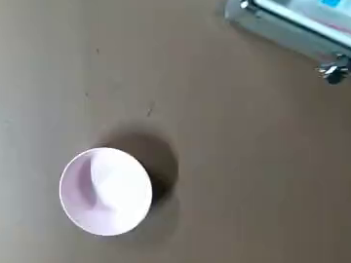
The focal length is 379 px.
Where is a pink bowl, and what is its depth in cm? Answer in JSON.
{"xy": [106, 190], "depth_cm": 52.5}
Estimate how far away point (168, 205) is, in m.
0.530
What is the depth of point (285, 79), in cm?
47.3
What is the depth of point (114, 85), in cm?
48.1
